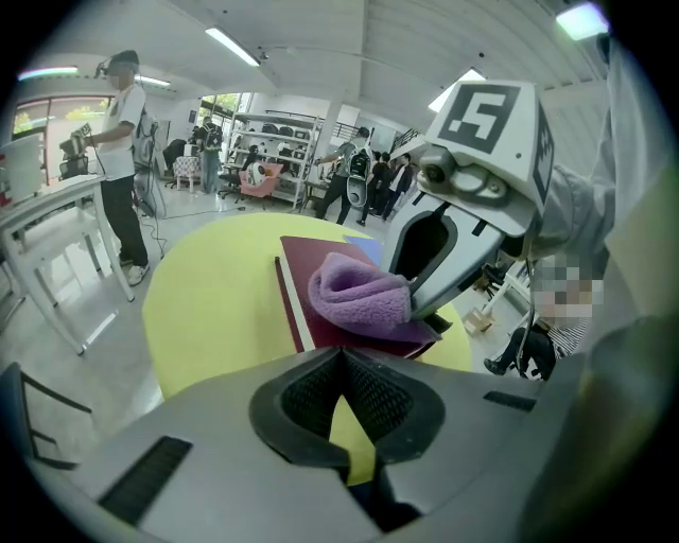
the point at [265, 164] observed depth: 2.97 meters
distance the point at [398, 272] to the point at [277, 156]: 4.41 meters
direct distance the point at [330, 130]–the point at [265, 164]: 1.86 meters
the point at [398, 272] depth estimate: 0.15 meters
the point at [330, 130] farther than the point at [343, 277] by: 3.17 meters
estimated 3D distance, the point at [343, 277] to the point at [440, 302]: 0.08 meters
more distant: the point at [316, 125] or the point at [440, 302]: the point at [316, 125]
